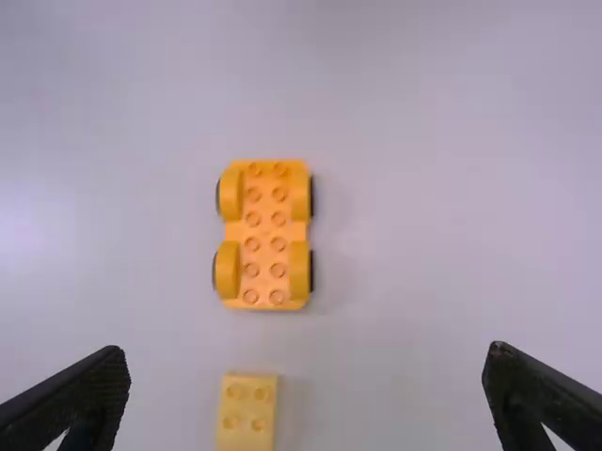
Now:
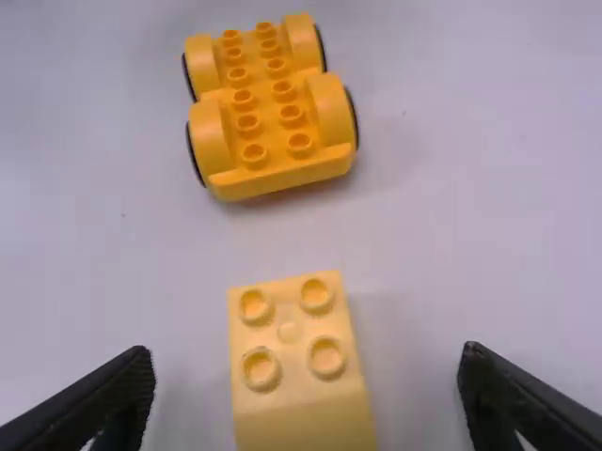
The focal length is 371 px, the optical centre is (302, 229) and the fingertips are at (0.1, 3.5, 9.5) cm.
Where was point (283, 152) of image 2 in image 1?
[267, 297]
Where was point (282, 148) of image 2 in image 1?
[267, 295]
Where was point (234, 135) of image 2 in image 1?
[240, 273]
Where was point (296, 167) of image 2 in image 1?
[272, 308]
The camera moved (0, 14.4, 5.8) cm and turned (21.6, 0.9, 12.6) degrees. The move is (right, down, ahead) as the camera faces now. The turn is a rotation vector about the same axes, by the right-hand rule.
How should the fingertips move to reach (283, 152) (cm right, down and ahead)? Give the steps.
Same point in image 1: (267, 297)
Lens distortion: small
Corrected for the turn = (267, 297) rotated by (-21.6, -0.9, -12.6) degrees = (290, 468)
Disparity in y = 468 - 152 = 316 px
Pixels from centre = 468 - 229 = 239 px
Depth = (focal length × move down - pixels from centre × move ahead) / disparity = (371 × 14.4 - 239 × 5.8) / 316 = (5342.4 - 1386.2) / 316 = 3956.2 / 316 = 12.5 cm
Right of the camera = (x - centre x) × depth / focal length = (283 - 302) × 12.5 / 371 = -0.6 cm
Down from the camera = (y - centre y) × depth / focal length = (152 - 229) × 12.5 / 371 = -2.6 cm
Offset = (right, down, depth) - fingertips = (-0.6, -2.6, 12.5) - (0.1, 3.5, 9.5) = (-0.7, -6.1, 3.0) cm
Between the fingers? no
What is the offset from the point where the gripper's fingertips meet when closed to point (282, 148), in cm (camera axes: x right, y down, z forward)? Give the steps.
Same point in image 1: (267, 295)
Lens distortion: small
Corrected for the turn = (267, 295) rotated by (-21.6, -0.9, -12.6) degrees = (290, 465)
Disparity in y = 465 - 148 = 317 px
Pixels from centre = 465 - 229 = 236 px
Depth = (focal length × move down - pixels from centre × move ahead) / disparity = (371 × 14.4 - 236 × 5.8) / 317 = (5342.4 - 1368.8) / 317 = 3973.6 / 317 = 12.5 cm
Right of the camera = (x - centre x) × depth / focal length = (282 - 302) × 12.5 / 371 = -0.7 cm
Down from the camera = (y - centre y) × depth / focal length = (148 - 229) × 12.5 / 371 = -2.7 cm
Offset = (right, down, depth) - fingertips = (-0.7, -2.7, 12.5) - (0.1, 3.5, 9.5) = (-0.8, -6.2, 3.0) cm
Between the fingers? no
